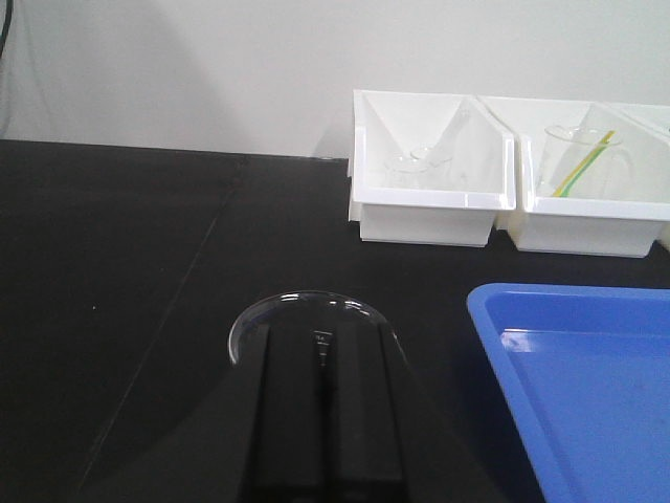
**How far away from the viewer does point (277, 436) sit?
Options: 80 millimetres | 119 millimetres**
80 millimetres

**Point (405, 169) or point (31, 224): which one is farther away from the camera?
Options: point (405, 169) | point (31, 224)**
point (405, 169)

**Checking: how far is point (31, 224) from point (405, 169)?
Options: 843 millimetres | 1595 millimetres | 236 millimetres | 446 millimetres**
446 millimetres

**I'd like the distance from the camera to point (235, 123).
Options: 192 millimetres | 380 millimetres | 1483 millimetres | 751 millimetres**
751 millimetres

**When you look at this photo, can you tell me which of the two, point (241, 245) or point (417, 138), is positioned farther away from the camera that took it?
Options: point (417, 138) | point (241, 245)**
point (417, 138)

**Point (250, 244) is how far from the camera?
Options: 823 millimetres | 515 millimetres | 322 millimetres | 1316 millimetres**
515 millimetres

